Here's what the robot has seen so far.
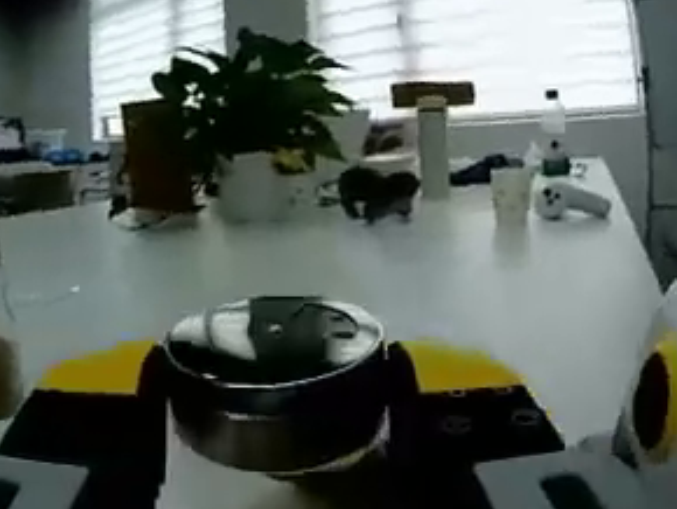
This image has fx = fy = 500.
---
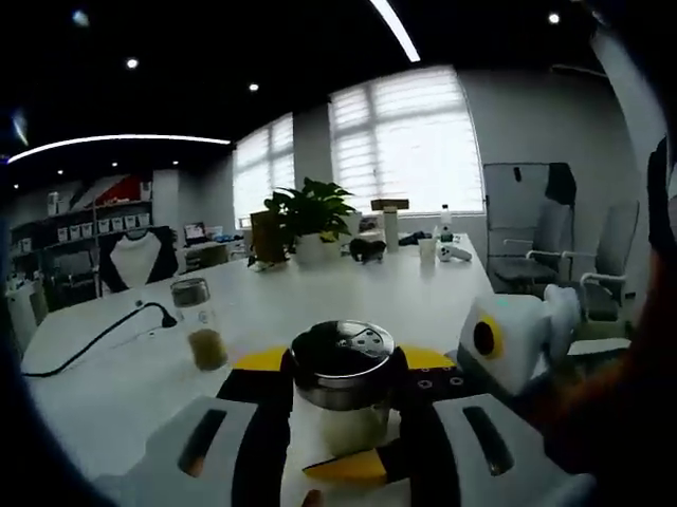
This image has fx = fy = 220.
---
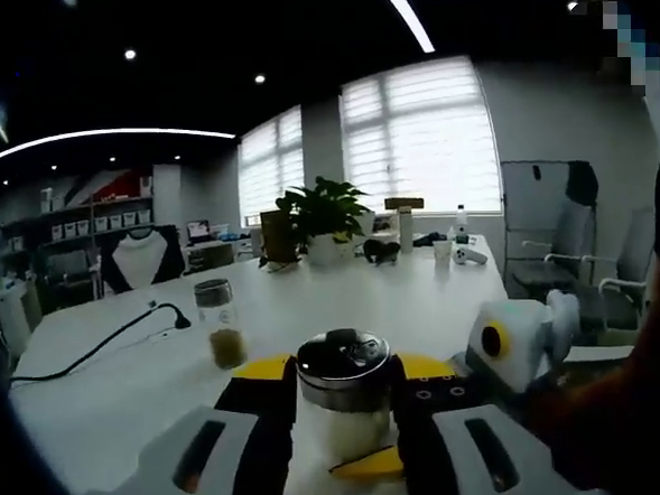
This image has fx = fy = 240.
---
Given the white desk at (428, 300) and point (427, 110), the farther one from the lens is point (427, 110).
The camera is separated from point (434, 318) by 0.39 m.
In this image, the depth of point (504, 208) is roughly 1.53 m.
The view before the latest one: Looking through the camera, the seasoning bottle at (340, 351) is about 0.10 m away.
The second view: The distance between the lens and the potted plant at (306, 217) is 0.91 m.
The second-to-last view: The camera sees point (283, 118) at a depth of 3.01 m.
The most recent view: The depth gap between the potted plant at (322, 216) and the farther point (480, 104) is 0.72 m.
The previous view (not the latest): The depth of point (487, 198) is 1.61 m.
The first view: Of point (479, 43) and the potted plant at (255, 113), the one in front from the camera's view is the potted plant at (255, 113).
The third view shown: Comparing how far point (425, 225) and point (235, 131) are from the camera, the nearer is point (425, 225).
